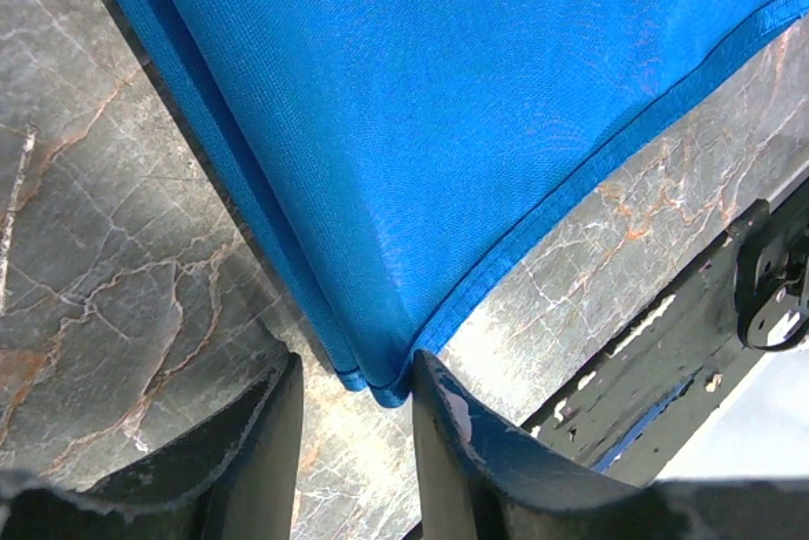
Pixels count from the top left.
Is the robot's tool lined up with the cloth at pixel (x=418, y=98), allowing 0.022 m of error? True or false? false
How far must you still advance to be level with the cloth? 0.04 m
